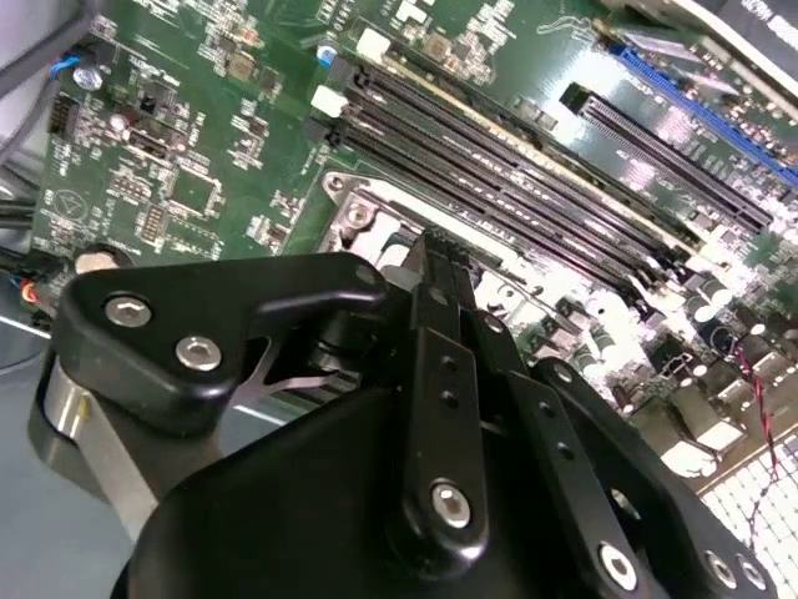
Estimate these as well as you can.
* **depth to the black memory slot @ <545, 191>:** 182 millimeters
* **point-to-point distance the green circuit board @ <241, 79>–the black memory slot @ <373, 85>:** 44 millimeters
